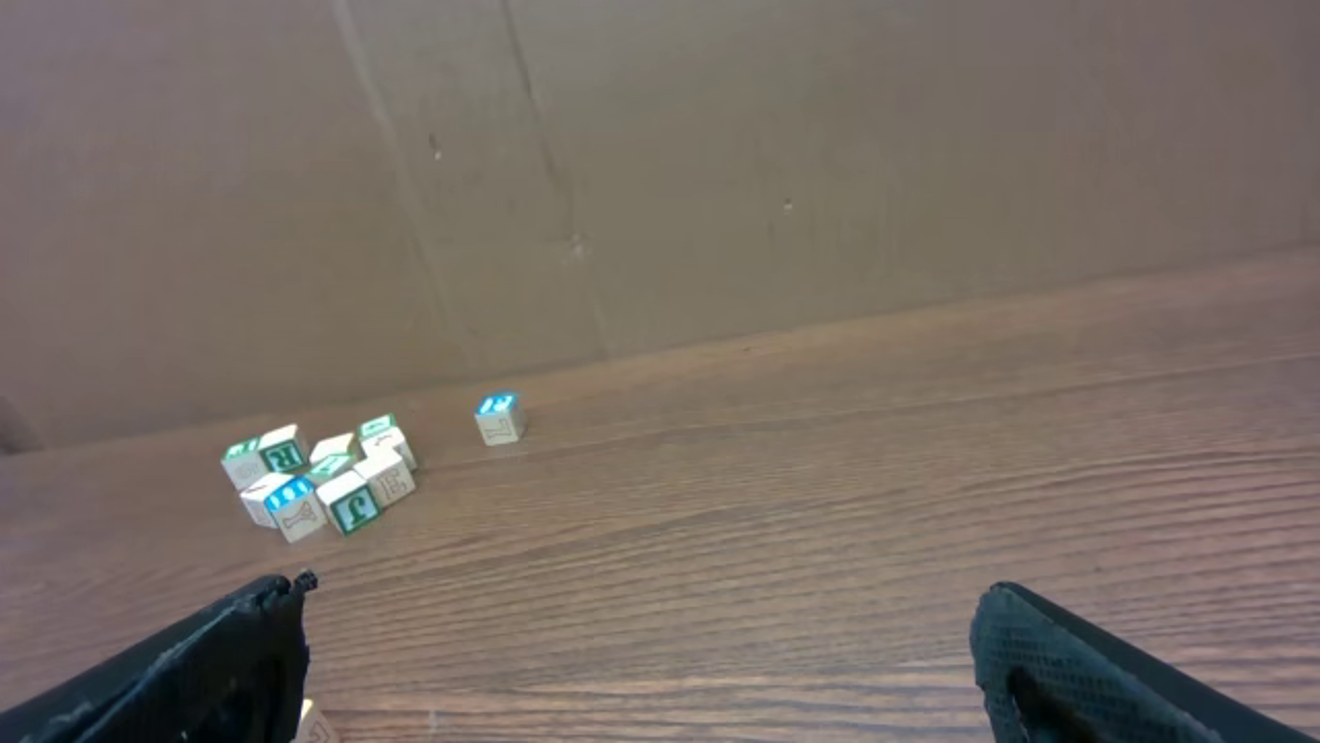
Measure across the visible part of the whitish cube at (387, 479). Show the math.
True size ≈ 4.1 cm
Edge pixels: (371, 454), (401, 499)
Size in pixels = √((401 − 371)² + (499 − 454)²) = 54 px
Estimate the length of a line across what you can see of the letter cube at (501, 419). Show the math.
True size ≈ 4.0 cm
Edge pixels: (493, 394), (508, 441)
Size in pixels = √((508 − 493)² + (441 − 394)²) = 49 px
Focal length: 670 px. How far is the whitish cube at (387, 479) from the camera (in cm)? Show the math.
Distance = focal length × true size / size in pixels = 670 × 4.1 / 54 = 50.9 cm
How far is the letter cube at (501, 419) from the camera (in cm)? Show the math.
Distance = focal length × true size / size in pixels = 670 × 4.0 / 49 = 54.7 cm
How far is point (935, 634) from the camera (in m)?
0.30
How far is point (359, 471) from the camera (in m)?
0.49
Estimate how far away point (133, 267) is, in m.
0.70
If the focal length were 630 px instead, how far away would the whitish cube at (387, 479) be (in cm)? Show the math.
Distance = focal length × true size / size in pixels = 630 × 4.1 / 54 = 47.8 cm
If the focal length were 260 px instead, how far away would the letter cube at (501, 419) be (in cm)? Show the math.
Distance = focal length × true size / size in pixels = 260 × 4.0 / 49 = 21.2 cm
